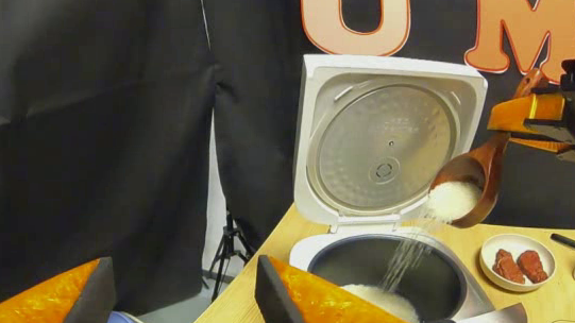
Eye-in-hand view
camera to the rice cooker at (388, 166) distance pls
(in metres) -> 0.451 m
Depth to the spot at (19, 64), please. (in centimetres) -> 40.2 cm
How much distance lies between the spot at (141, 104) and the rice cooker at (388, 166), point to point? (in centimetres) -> 59.1 cm
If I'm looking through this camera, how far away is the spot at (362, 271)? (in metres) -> 0.518 m
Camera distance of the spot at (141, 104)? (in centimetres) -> 74.7 cm
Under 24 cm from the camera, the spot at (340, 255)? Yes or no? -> no
